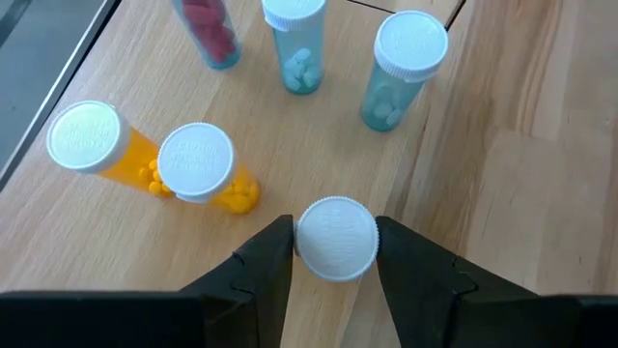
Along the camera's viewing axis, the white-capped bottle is nine centimetres out.
